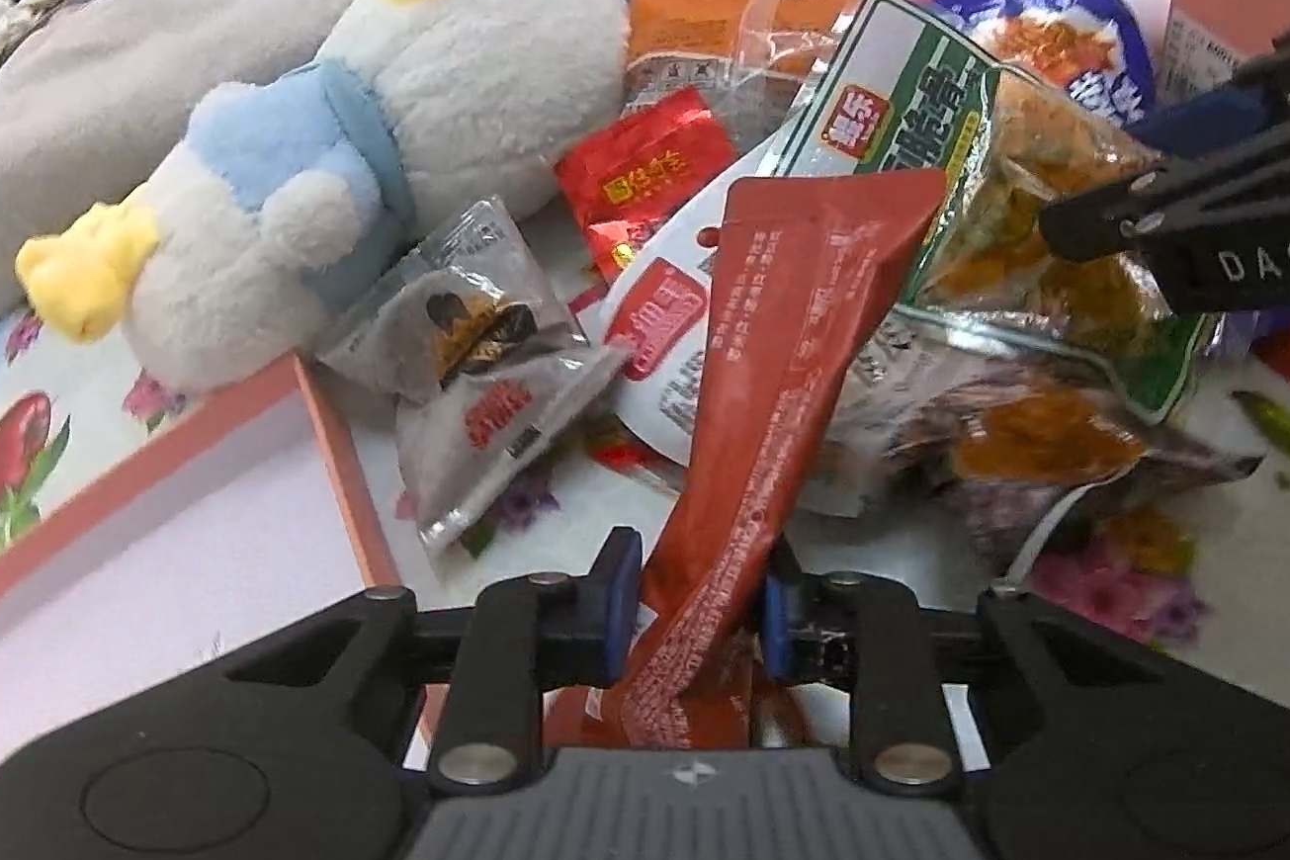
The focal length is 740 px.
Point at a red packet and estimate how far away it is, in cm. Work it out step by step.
Pixel: (625, 181)
Edges: (579, 223), (723, 128)
Apparent size = √((723 - 579)² + (223 - 128)²) = 173 px
True size ≈ 5.1 cm
Depth = focal length × true size / apparent size = 740 × 5.1 / 173 = 21.8 cm
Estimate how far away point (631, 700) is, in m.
0.12
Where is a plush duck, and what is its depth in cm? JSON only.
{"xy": [481, 56], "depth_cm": 19.8}
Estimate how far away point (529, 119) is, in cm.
20.9
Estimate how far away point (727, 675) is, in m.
0.12
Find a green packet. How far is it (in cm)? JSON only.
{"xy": [904, 96], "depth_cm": 19.5}
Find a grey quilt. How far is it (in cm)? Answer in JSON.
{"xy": [251, 16], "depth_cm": 29.6}
